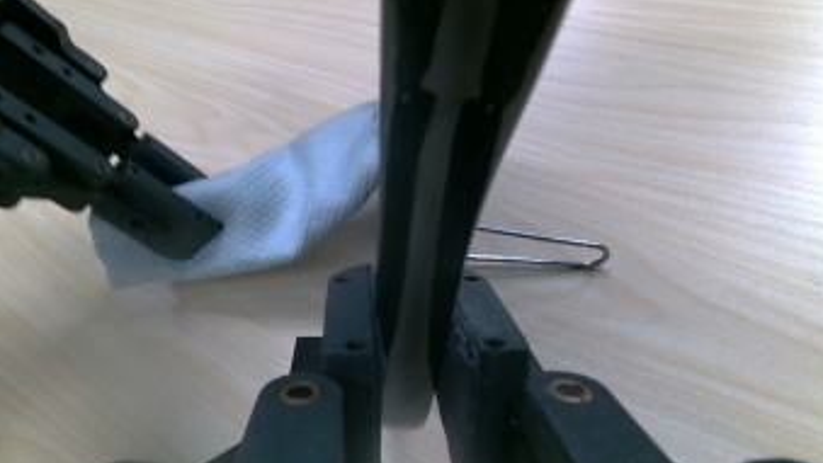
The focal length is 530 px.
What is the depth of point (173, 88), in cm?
33.5
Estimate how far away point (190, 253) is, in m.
0.199
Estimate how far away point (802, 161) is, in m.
0.211
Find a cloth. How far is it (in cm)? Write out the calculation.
Location: (280, 199)
Edges: (233, 170), (272, 265)
Size in the image = √((272 - 233)² + (265 - 170)²) = 103 px
Actual size ≈ 3.8 cm
Distance = focal length · actual size / size in the image = 530 · 3.8 / 103 = 19.6 cm
